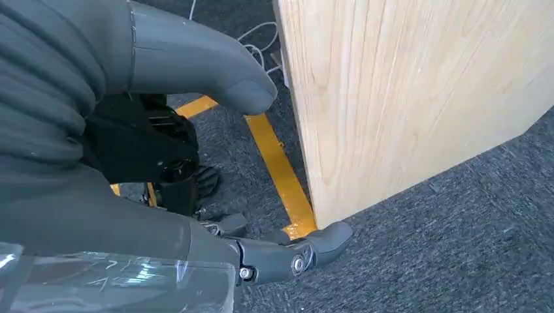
The 3D distance between the point at (257, 189) and the point at (298, 177) comes to 12.1 centimetres.
The vector from the point at (517, 243) to the point at (127, 166) has a length of 80.7 centimetres.
From the viewpoint of this photo, the point at (517, 243) is 63.8 centimetres away.
The estimated depth of the point at (298, 177) from the camera is 81.0 centimetres.
The 3D distance between the point at (419, 250) and the point at (479, 257) comes to 12.8 centimetres.
Depth comparison of the point at (479, 257) and the point at (127, 166): the farther is the point at (479, 257).
Between the point at (218, 137) and the point at (419, 250), the greater distance from the camera belongs to the point at (218, 137).
Along the camera's viewing axis, the point at (257, 189) is 80.5 centimetres out.
